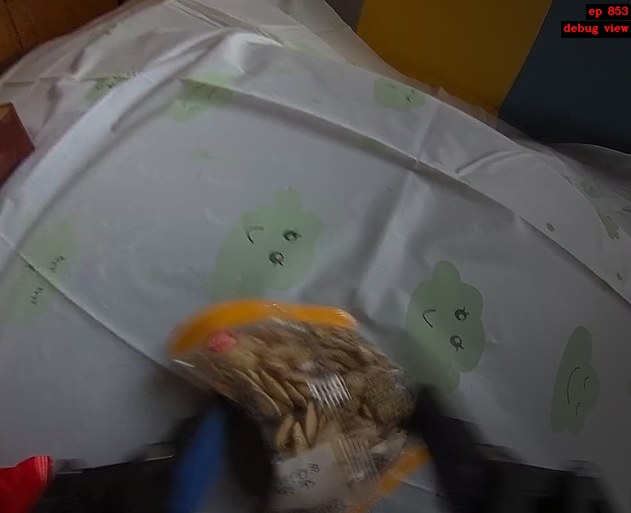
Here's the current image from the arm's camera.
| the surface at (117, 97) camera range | 20.6 cm. |
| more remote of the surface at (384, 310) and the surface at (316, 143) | The surface at (316, 143). |
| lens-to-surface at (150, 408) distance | 11.1 cm. |
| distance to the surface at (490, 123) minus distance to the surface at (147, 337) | 43.5 cm. |
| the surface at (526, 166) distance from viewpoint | 21.2 cm. |
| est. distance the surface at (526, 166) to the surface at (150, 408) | 28.9 cm. |
